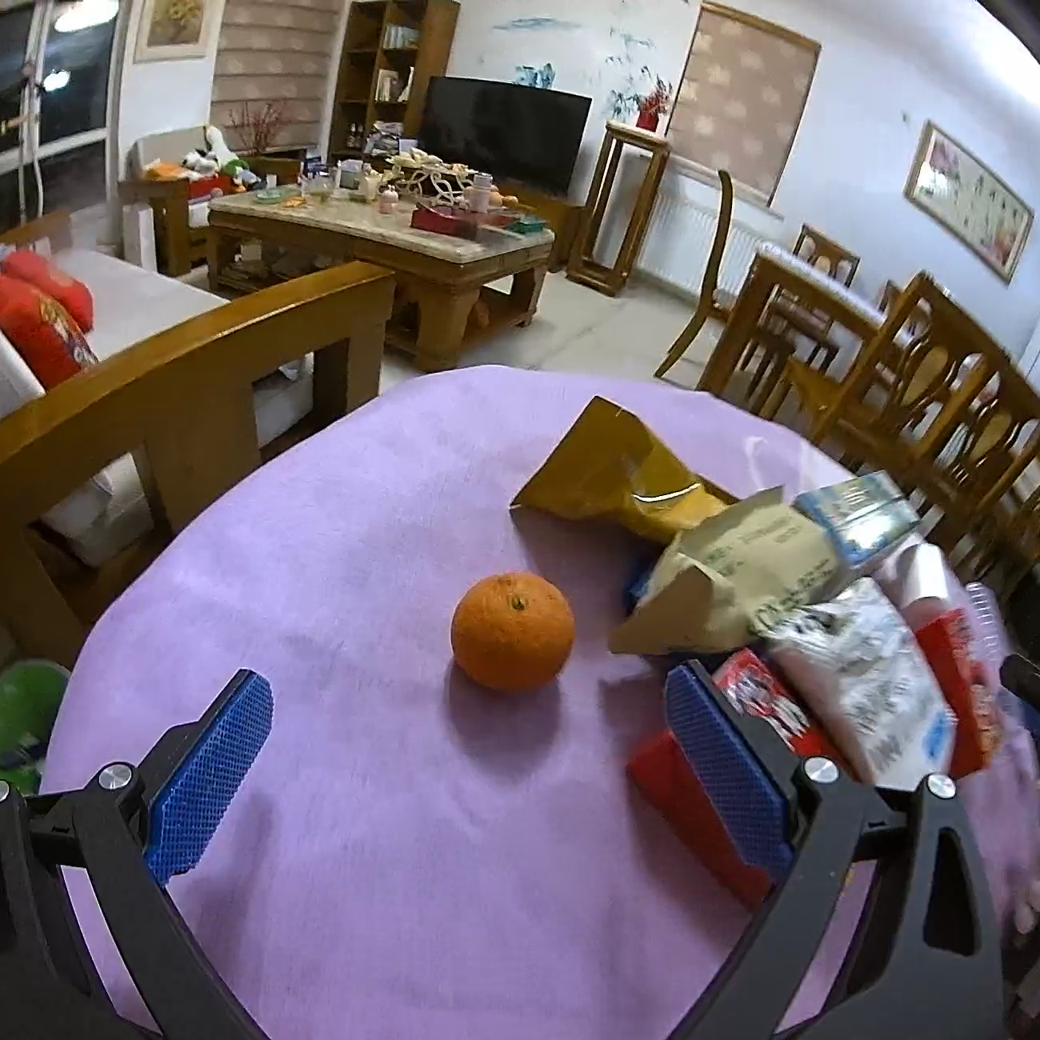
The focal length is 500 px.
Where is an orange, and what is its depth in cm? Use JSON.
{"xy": [513, 630], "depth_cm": 13.3}
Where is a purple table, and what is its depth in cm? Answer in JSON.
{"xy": [337, 513], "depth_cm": 17.9}
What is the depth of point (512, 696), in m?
0.15
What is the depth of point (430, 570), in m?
0.17
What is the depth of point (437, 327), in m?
1.47
